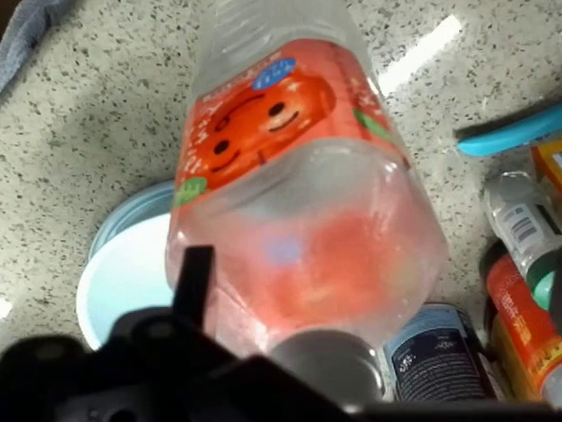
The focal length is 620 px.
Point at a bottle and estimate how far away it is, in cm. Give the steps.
Position in the image: (527, 228)
Edge pixels: (509, 250), (556, 222)
Size in pixels = √((556 - 509)² + (250 - 222)²) = 55 px
Physical size ≈ 3.6 cm
Distance = focal length × physical size / size in pixels = 620 × 3.6 / 55 = 40.6 cm
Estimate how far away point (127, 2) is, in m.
0.393
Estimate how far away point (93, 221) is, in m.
0.489
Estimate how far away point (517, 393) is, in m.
0.503
